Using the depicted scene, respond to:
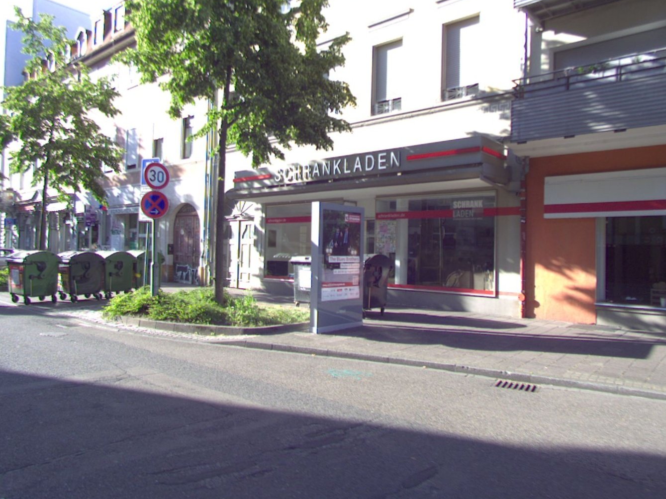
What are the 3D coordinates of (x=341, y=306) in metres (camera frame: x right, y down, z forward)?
(0.17, 1.09, 9.83)

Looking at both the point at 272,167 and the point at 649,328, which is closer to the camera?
the point at 649,328

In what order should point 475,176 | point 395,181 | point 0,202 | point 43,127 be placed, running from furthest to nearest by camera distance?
point 0,202 > point 43,127 > point 395,181 > point 475,176

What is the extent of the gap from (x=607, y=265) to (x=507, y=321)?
8.01ft

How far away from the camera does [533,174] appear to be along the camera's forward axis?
11686 millimetres

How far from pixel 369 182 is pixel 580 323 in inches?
227

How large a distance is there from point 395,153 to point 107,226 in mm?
19262

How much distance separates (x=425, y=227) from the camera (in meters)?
19.4

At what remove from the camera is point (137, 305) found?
1043 centimetres

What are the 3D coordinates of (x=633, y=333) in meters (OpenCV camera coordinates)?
(5.92, 1.60, 10.00)

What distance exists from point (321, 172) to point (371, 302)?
4512 millimetres

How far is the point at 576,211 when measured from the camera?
1097 centimetres

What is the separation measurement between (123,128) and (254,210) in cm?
1122

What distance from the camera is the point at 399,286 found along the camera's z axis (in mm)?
14152

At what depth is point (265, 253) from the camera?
1772 cm

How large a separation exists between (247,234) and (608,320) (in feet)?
47.0

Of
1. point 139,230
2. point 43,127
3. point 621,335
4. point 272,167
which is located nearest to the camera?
point 621,335

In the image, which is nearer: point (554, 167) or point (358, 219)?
point (358, 219)

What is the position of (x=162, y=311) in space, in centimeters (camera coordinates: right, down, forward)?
(-348, 123, 1009)

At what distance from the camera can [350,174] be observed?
13462 millimetres

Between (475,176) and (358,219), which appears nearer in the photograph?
(358,219)

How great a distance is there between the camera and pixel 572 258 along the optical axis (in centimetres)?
1112

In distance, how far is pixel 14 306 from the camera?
13.4 m
